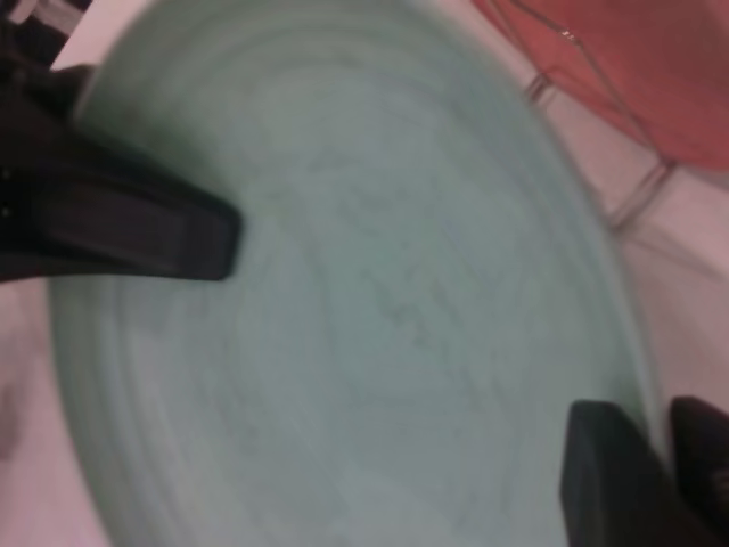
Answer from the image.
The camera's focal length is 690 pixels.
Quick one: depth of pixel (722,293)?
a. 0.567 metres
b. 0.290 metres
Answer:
b
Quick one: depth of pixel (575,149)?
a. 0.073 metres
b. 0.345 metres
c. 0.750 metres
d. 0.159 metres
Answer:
b
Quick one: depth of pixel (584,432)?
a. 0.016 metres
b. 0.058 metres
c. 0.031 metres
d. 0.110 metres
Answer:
d
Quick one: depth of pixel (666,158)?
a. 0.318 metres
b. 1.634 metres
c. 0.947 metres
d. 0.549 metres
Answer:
a
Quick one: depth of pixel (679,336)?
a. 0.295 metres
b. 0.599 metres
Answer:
a
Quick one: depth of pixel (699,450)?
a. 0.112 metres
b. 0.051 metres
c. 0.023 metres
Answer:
a
